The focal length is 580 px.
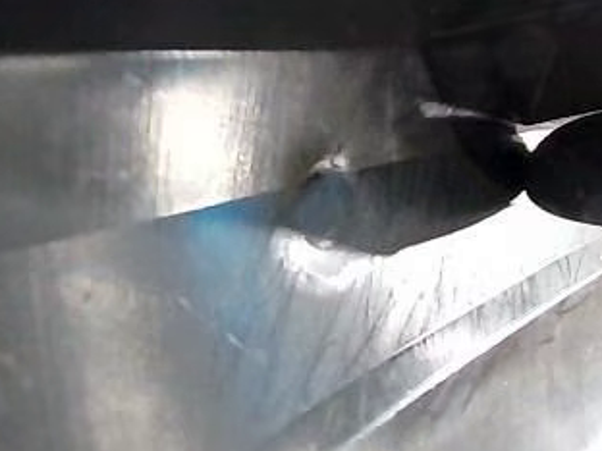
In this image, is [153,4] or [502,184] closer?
[153,4]

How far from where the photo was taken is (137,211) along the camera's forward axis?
0.06m

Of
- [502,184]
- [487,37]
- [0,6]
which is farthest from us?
[502,184]

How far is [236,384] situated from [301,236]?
0.02 meters

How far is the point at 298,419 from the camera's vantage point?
0.239ft

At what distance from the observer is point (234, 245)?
0.229 feet

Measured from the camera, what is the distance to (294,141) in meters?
0.08

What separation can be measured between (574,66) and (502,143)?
3.2 cm

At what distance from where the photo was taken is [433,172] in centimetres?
9.2

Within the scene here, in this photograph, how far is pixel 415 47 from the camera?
8.6 cm

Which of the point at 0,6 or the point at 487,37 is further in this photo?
the point at 487,37

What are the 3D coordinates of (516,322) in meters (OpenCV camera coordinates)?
(0.040, 0.018, 0.105)

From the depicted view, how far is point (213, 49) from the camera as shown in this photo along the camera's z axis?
7.0 centimetres

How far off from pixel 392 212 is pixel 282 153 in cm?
2.1

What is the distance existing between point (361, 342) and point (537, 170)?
0.05 m

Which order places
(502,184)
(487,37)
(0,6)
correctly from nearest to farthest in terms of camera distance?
(0,6) → (487,37) → (502,184)

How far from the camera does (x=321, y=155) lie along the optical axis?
0.08 m

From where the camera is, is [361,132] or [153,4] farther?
[361,132]

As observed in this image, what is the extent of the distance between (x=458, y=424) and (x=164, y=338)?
0.180ft

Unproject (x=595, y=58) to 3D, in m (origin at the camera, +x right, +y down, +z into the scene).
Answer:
(0.035, -0.020, 0.066)

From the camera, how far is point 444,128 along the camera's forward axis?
3.69 inches

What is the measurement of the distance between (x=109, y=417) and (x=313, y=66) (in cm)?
4.9

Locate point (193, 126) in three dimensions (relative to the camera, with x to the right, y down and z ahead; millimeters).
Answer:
(-12, -11, 68)
